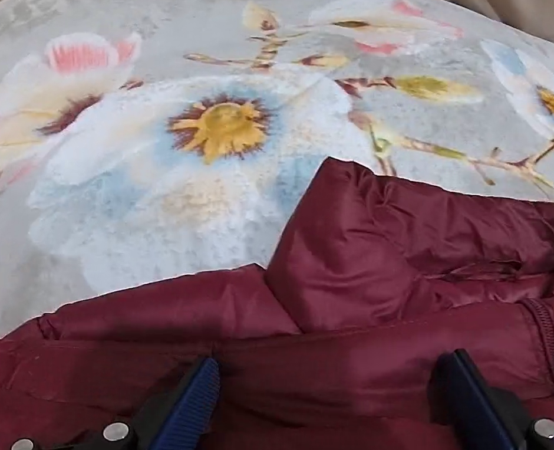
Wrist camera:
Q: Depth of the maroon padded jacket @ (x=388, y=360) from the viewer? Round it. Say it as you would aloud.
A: Eleven centimetres.
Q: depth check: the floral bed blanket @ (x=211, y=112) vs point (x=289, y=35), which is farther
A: Point (x=289, y=35).
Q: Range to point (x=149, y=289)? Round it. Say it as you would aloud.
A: Thirteen centimetres.
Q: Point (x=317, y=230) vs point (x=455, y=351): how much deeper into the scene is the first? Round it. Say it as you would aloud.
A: Three centimetres.
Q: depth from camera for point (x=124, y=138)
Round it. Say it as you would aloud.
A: Twenty-three centimetres.
